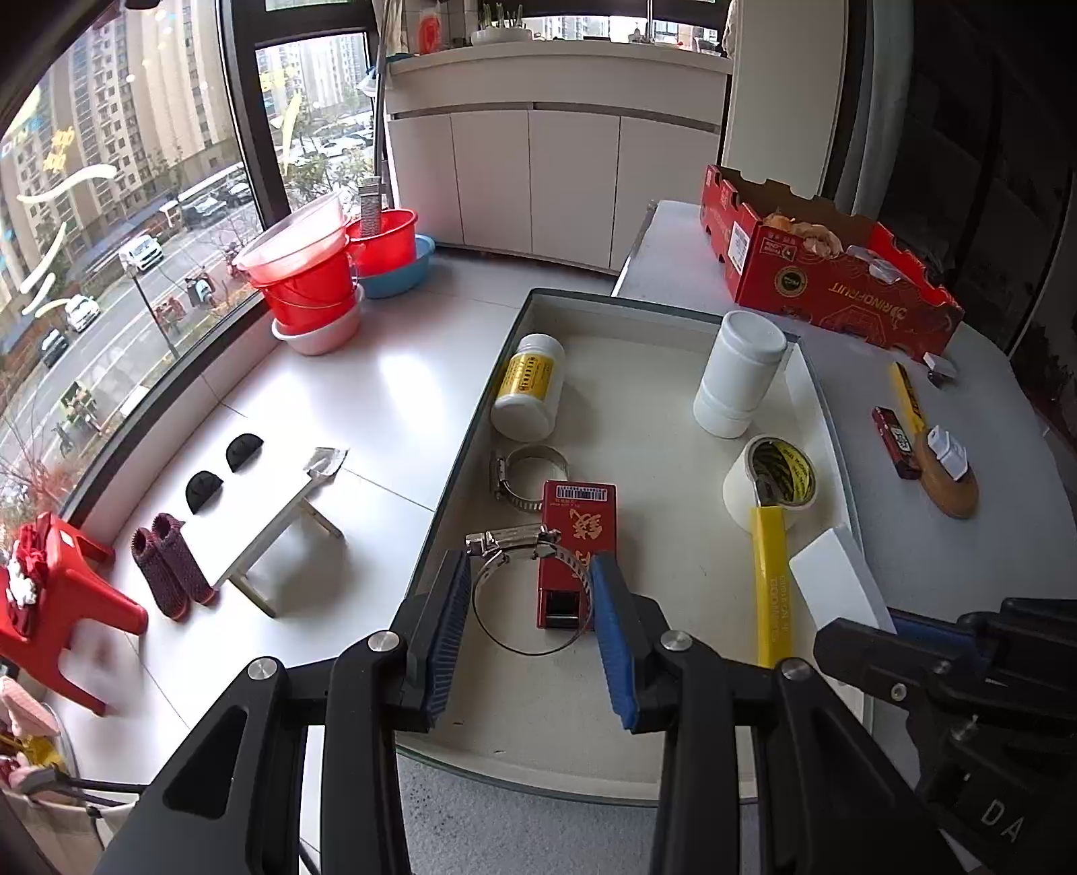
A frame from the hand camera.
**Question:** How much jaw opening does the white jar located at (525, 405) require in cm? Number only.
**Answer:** 3.2

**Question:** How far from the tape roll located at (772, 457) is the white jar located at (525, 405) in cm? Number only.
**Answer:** 14.0

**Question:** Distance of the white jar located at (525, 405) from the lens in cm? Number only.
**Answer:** 21.0

